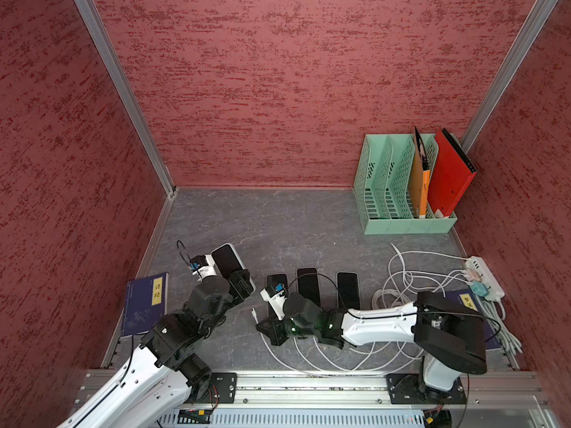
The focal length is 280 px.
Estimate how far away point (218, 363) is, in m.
0.798
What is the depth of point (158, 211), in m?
1.201
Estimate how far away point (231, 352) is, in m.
0.814
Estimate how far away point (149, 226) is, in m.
1.109
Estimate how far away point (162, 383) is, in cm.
61.2
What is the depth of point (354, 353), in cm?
81.5
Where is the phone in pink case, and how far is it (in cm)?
(307, 283), 92.2 cm
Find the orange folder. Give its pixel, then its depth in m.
(421, 186), 0.916 m
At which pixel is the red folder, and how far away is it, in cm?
(445, 191), 95.0 cm
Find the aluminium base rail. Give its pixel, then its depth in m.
(267, 399), 0.748 m
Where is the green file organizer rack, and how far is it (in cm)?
(387, 199), 118.6 cm
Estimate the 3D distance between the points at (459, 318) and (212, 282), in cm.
45.5
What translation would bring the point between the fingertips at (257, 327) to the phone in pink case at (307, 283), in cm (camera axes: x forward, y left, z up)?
13.6, -14.7, 9.1
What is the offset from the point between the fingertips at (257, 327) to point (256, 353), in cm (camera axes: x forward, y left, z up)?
2.8, 0.6, -8.7
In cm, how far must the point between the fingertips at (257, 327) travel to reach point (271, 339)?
9.3
